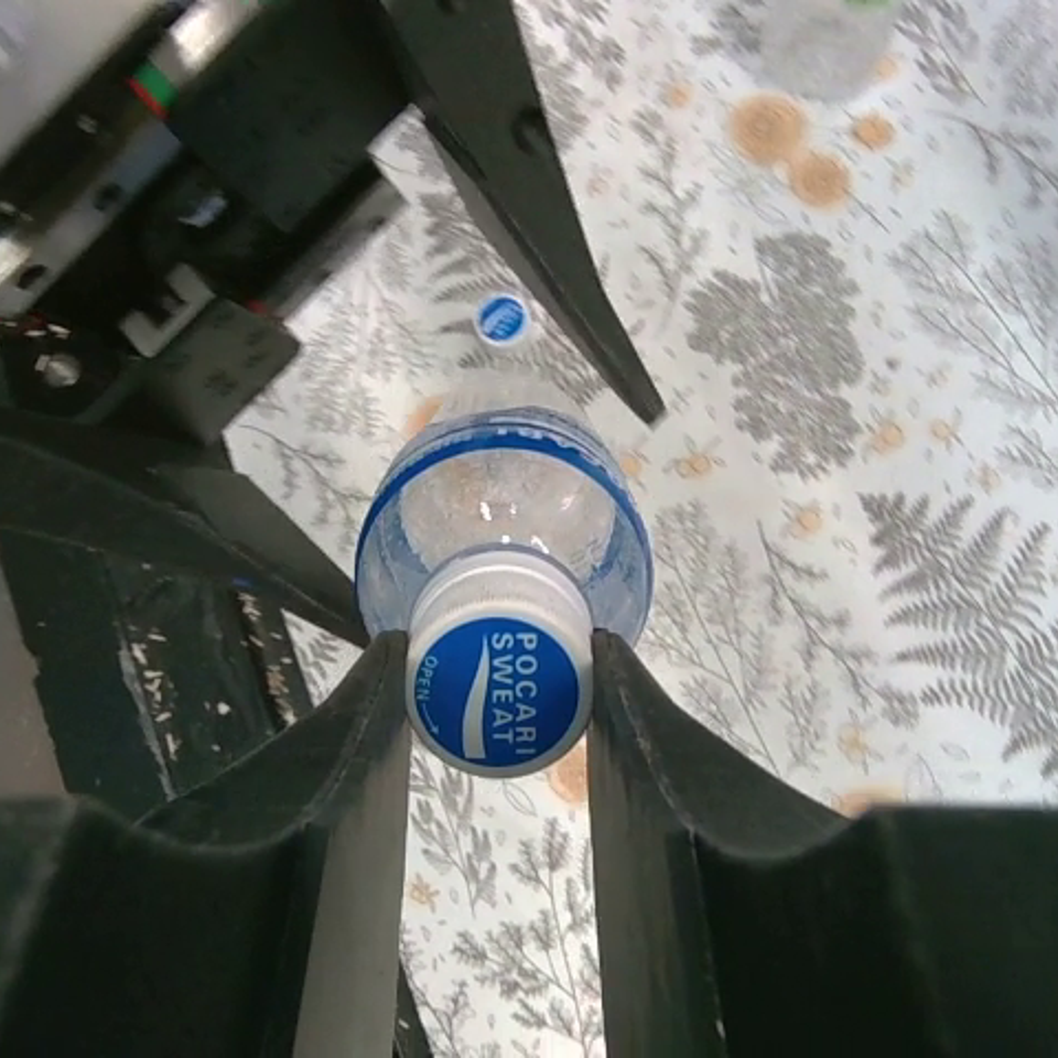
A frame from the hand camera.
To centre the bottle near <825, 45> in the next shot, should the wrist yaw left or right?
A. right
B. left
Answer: A. right
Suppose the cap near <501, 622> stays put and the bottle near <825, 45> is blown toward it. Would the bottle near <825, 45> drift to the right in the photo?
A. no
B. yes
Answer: A. no
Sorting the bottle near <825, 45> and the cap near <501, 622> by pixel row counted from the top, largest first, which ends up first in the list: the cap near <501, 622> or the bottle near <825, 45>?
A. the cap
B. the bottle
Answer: A. the cap
